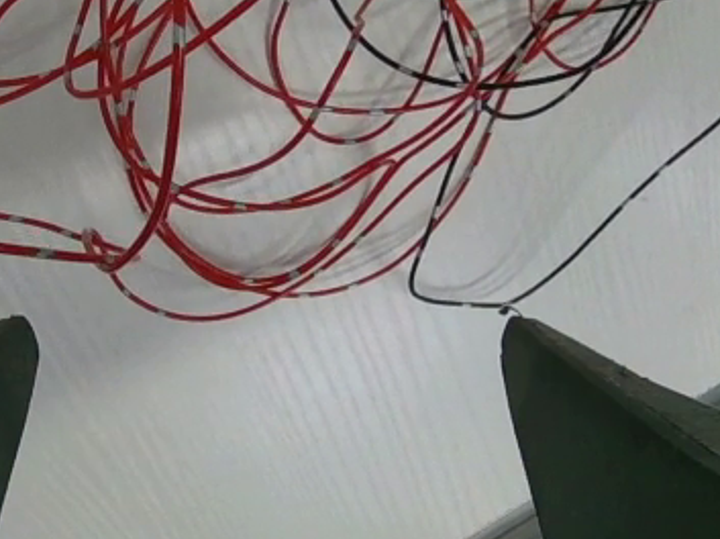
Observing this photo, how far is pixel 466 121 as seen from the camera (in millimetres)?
231

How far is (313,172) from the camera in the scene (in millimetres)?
217

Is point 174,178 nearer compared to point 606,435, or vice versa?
point 606,435

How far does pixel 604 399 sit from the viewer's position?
0.11m

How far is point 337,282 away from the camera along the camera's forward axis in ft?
0.78

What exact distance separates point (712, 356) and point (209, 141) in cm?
22.9

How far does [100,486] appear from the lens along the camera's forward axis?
231mm

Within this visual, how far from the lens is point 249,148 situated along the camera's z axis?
206 mm

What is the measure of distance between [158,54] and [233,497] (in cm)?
14.3

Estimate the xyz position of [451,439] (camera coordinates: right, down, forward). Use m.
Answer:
(0.030, 0.060, 0.287)

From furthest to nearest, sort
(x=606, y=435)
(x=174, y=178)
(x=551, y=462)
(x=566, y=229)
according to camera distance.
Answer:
(x=566, y=229)
(x=174, y=178)
(x=551, y=462)
(x=606, y=435)

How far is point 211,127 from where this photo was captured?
7.82 inches

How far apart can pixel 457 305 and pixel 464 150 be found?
0.172ft

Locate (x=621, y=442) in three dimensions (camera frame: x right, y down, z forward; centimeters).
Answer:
(3.2, 2.1, 10.3)

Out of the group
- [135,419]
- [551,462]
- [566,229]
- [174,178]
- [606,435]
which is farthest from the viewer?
[566,229]

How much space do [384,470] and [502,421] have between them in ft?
0.15

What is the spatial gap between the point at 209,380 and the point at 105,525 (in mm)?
57

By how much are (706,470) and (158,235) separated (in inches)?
5.99

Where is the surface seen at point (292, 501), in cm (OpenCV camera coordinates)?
(-2.4, 7.7, 26.7)

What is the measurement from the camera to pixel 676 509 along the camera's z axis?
9.1 cm

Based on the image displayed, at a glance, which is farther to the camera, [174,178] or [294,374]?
[294,374]

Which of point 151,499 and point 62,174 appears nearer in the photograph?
point 62,174

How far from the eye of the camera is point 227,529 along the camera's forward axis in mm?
260
